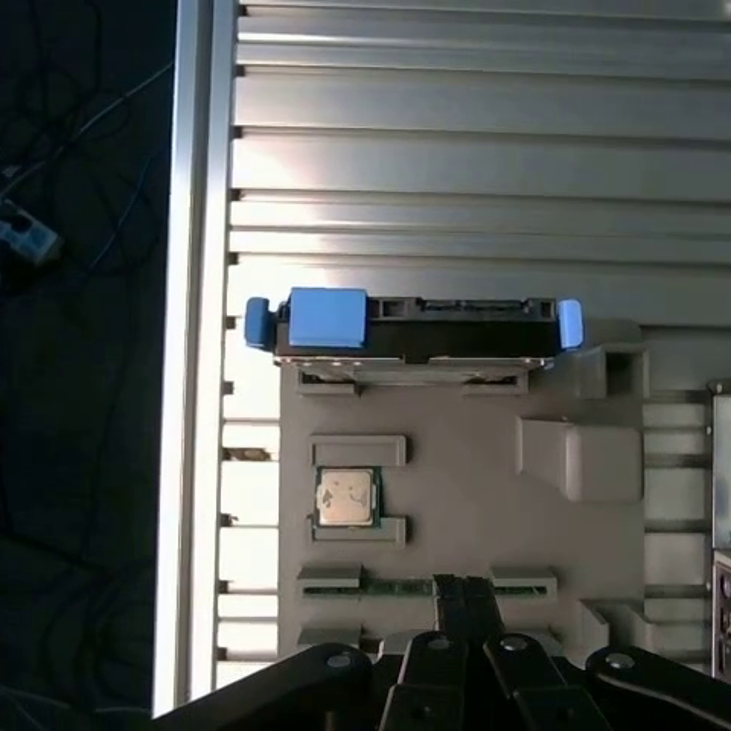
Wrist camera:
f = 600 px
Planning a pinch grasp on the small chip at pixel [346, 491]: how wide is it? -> Roughly 0.035 meters
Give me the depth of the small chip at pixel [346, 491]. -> Roughly 0.348 meters
